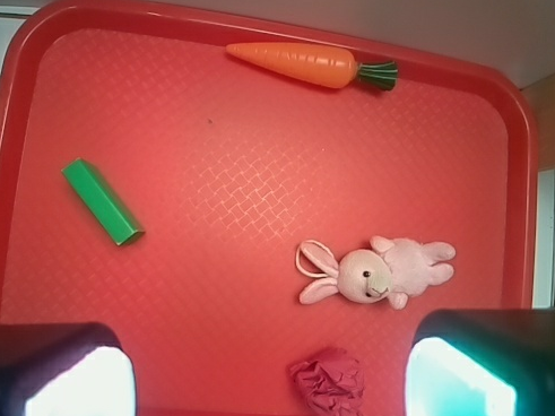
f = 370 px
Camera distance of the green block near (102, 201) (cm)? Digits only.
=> 24.0
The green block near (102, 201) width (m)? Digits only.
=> 0.020
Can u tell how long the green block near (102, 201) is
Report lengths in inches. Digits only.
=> 2.5
